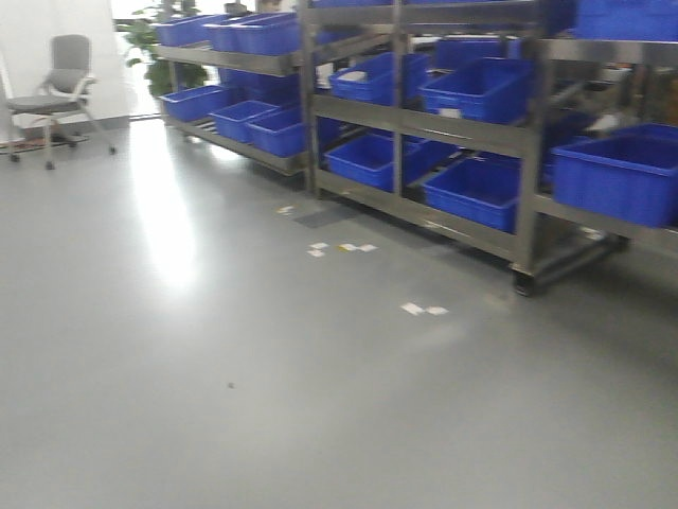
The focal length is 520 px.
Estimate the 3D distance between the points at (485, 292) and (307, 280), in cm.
69.0
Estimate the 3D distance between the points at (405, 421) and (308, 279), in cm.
85.6
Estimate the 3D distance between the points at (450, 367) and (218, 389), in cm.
68.1
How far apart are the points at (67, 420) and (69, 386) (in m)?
0.143
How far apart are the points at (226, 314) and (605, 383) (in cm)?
122.3
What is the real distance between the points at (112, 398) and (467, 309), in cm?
117.7
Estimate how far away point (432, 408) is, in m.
1.390
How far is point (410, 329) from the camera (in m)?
1.743
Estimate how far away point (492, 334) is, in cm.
168.1
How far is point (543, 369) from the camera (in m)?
1.531
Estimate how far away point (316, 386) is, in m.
1.487
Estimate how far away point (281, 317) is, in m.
1.836
